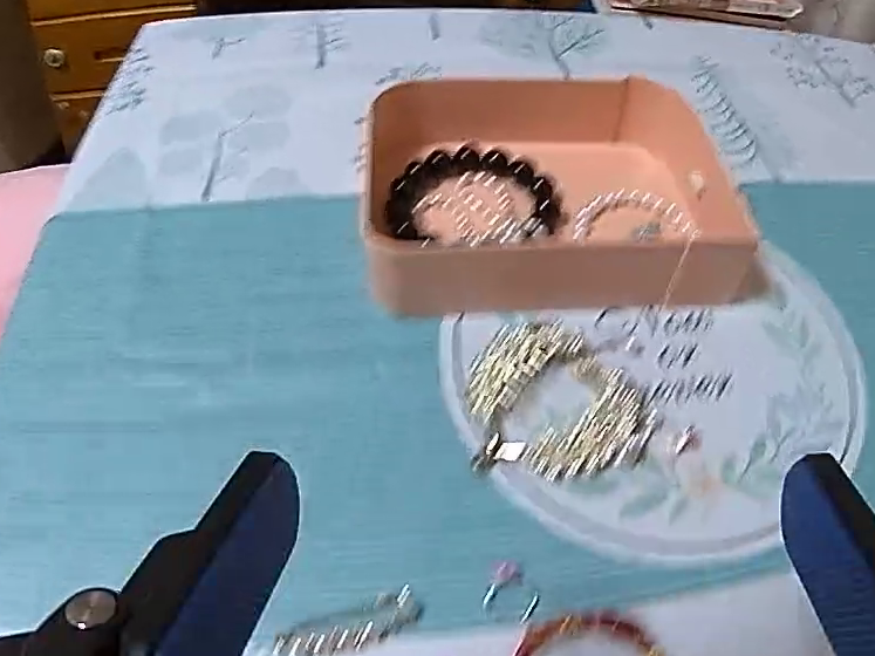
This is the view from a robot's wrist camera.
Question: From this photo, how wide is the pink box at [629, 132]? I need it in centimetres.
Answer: 18.4 cm

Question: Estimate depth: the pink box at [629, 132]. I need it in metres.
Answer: 0.423 m

